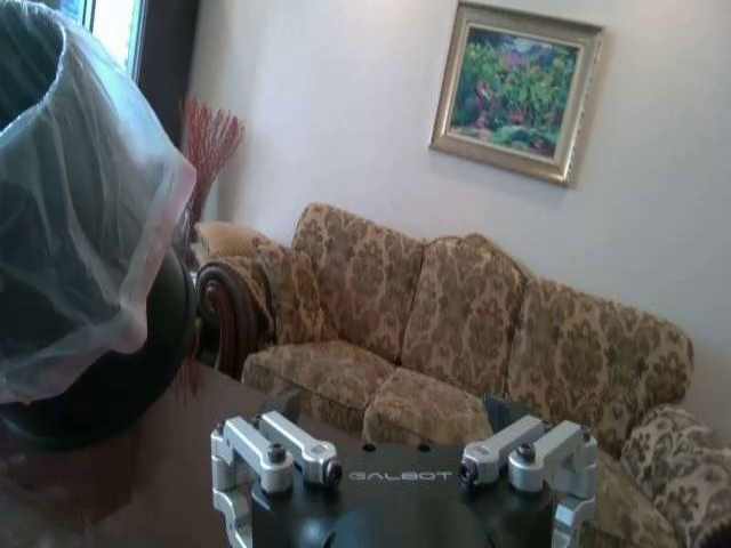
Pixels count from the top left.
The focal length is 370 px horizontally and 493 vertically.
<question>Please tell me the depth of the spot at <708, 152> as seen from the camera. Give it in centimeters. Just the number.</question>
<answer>183.9</answer>
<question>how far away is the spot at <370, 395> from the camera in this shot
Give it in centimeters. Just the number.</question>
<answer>147.8</answer>
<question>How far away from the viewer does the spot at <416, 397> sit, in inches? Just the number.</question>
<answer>58.5</answer>
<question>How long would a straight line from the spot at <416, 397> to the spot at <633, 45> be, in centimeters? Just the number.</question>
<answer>179.4</answer>
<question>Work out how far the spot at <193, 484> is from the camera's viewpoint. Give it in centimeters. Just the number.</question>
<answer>68.5</answer>
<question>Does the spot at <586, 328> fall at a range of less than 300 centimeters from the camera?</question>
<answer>yes</answer>
